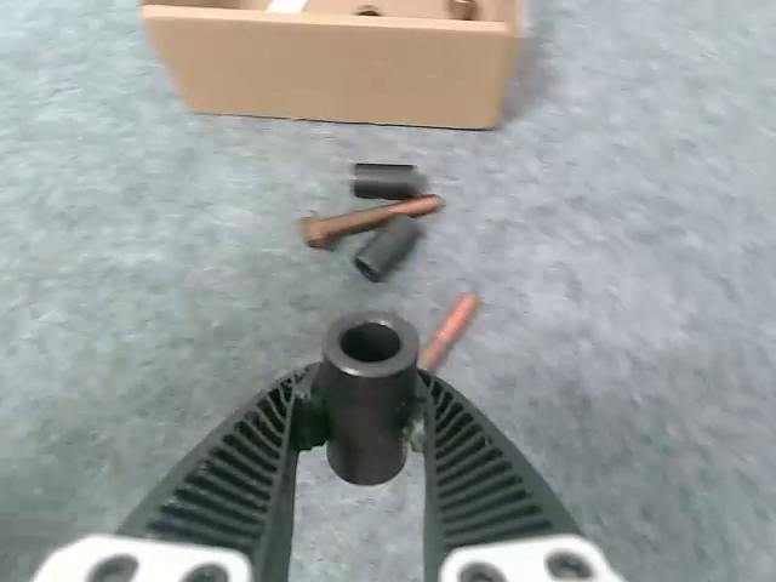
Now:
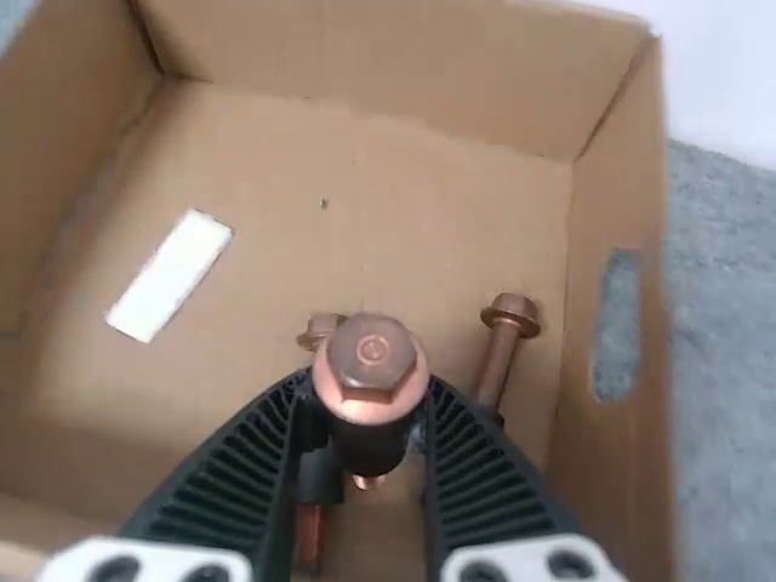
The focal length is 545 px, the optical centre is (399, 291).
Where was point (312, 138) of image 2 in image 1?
out of view
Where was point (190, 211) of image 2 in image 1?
out of view
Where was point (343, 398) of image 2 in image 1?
moved
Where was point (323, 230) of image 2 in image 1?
out of view
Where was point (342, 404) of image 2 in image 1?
moved
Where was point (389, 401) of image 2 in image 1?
moved
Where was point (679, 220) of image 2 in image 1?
out of view
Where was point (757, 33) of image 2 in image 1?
out of view
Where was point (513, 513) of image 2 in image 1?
on the gripper
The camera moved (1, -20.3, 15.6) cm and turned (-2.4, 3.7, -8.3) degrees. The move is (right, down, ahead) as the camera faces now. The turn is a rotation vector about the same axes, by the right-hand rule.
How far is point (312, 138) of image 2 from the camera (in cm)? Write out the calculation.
In image 1: out of view, so can't triangulate
Depth by eye ~ 23.0 cm
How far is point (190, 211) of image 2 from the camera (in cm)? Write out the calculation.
In image 1: out of view, so can't triangulate
Depth by eye ~ 20.9 cm
